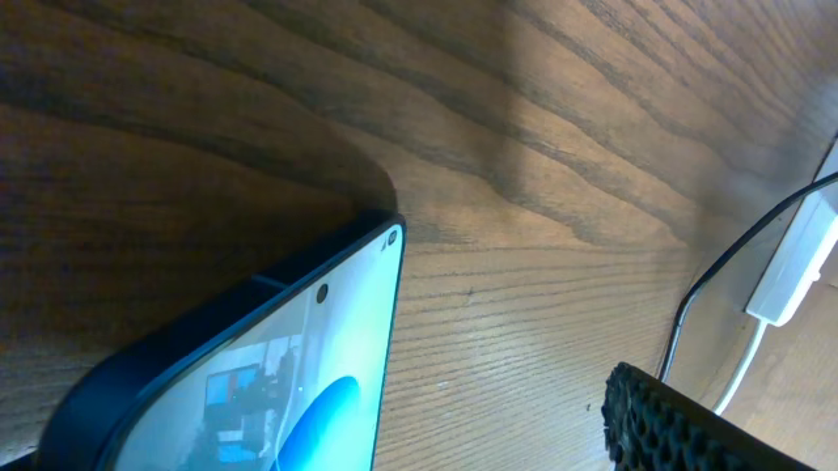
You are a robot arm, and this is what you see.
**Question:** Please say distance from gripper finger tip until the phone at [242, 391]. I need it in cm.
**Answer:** Distance is 4.1 cm.

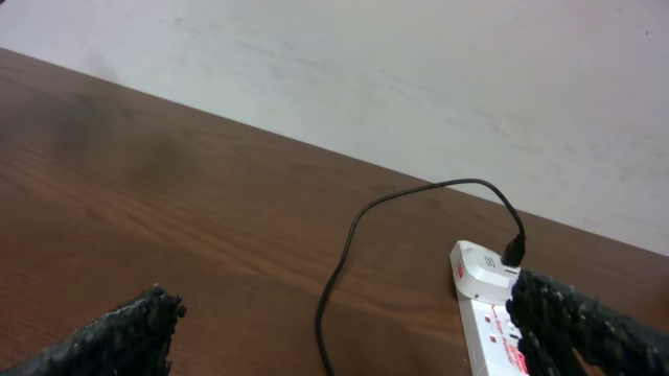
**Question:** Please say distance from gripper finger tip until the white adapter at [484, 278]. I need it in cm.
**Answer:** Distance is 27.0 cm.

